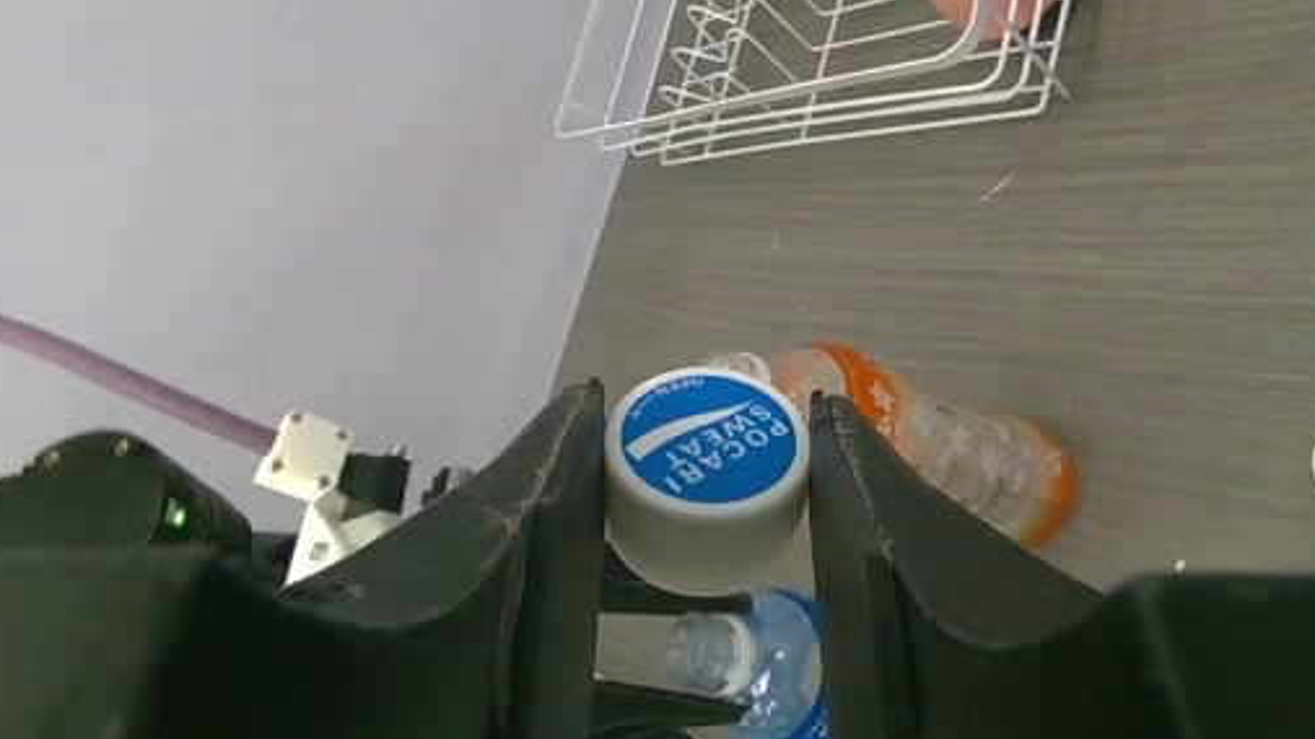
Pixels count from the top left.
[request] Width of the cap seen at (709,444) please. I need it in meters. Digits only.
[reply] 0.020
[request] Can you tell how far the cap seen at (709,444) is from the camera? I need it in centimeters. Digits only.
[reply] 13.5
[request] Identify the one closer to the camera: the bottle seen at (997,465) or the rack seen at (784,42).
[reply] bottle
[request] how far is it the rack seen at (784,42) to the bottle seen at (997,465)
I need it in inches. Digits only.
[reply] 17.1
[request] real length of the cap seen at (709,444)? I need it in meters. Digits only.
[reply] 0.031
